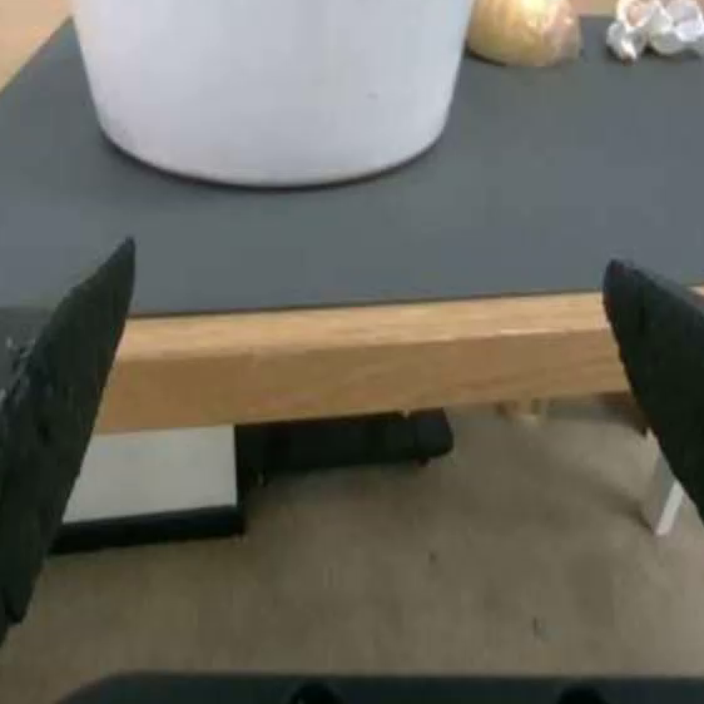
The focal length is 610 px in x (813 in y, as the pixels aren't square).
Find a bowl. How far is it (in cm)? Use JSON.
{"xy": [272, 25], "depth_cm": 23.3}
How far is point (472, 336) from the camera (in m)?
0.216
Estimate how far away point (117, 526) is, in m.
1.117
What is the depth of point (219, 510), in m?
1.129
